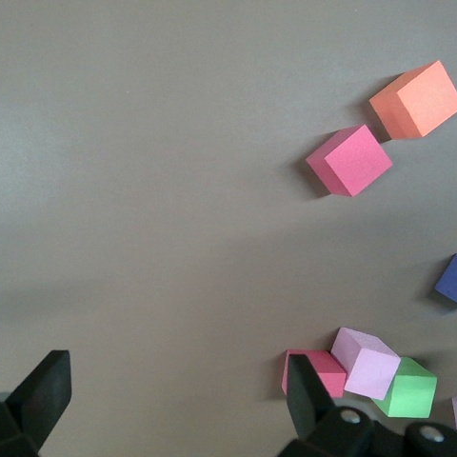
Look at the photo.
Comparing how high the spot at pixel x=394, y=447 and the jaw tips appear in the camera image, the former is lower.
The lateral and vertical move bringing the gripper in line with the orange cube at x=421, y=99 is 258 millimetres right and 191 millimetres up.
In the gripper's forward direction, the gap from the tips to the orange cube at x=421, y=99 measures 270 millimetres.
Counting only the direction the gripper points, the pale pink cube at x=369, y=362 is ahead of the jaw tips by 298 millimetres.
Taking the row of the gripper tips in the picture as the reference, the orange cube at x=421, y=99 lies above it.
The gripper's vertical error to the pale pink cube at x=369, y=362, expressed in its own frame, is 132 millimetres down.
